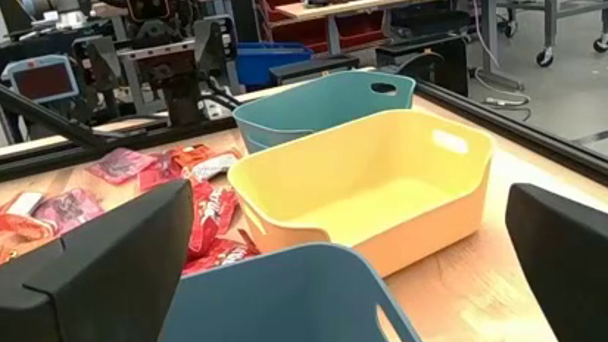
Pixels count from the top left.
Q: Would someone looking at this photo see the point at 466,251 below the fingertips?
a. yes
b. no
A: a
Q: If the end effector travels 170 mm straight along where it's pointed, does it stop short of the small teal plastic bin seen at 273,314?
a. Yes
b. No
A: b
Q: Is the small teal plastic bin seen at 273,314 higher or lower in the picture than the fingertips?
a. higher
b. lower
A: b
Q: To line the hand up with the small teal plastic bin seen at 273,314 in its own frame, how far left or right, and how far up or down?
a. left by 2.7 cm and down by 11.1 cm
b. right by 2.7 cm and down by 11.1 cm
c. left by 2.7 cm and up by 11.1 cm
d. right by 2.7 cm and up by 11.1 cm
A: a
